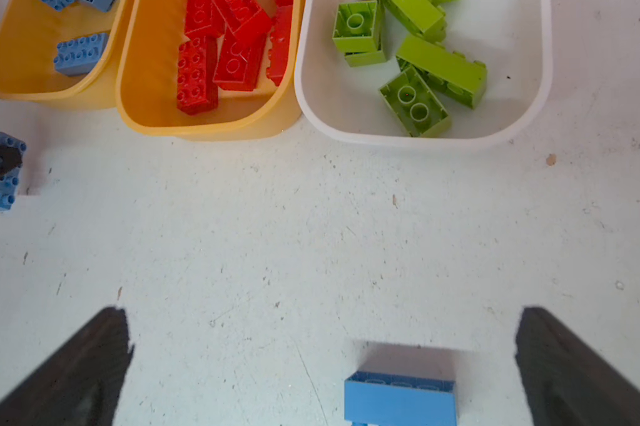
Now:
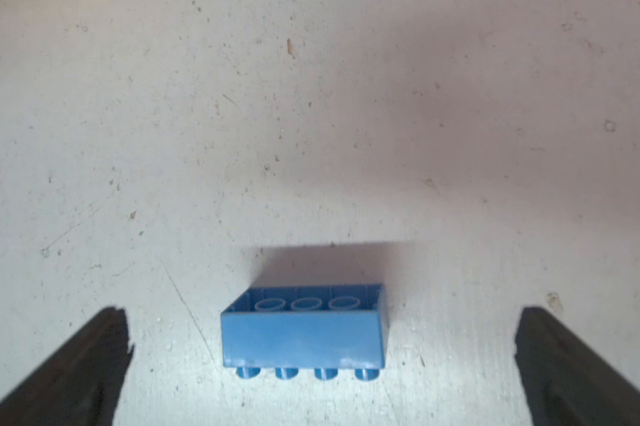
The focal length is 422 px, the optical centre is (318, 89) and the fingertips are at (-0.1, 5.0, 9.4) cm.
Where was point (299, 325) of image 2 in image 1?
[397, 395]
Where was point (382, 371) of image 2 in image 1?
out of view
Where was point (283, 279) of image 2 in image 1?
[382, 367]
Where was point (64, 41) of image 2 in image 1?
[241, 176]
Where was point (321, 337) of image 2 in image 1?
[412, 406]
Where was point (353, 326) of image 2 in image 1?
[435, 401]
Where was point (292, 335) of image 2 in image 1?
[392, 402]
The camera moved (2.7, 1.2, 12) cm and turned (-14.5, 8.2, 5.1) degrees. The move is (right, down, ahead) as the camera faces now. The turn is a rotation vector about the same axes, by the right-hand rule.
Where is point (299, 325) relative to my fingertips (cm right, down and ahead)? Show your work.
Match in image 1: (397, 395)
Lens distortion: small, but non-square pixels can throw off triangulation
Depth by eye ≈ 16.1 cm
Right of the camera ≈ -0.7 cm
Down from the camera ≈ 8.5 cm
From the fingertips = (right, down, depth) - fingertips = (-0.7, 8.5, 16.1) - (-0.1, 5.0, 9.4) = (-0.6, 3.5, 6.7) cm
Between the fingers? no
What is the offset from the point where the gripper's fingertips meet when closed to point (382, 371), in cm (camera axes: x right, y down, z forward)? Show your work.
Match in image 1: out of view, so can't triangulate
Depth by eye ≈ 18.2 cm
Right of the camera ≈ 2.8 cm
Down from the camera ≈ 11.4 cm
From the fingertips = (right, down, depth) - fingertips = (2.8, 11.4, 18.2) - (-0.1, 5.0, 9.4) = (2.9, 6.4, 8.8) cm
Between the fingers? no
